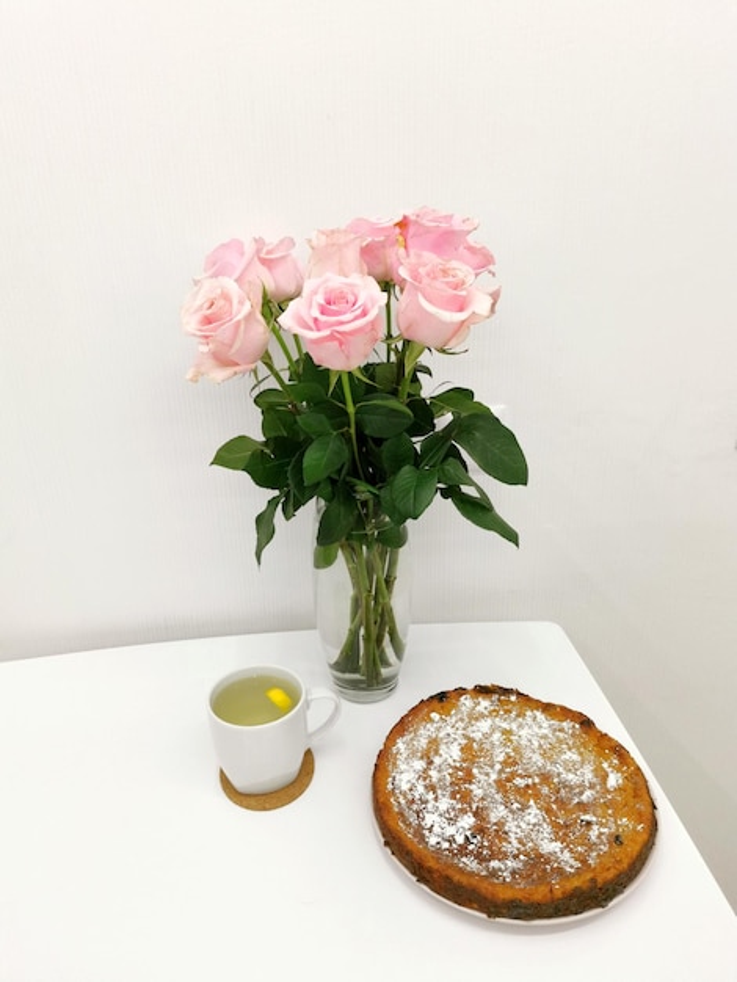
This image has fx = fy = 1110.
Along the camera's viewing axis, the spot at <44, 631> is 133.2 centimeters out.
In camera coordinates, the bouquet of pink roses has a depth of 101.8 centimeters.
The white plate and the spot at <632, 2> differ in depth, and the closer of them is the white plate.
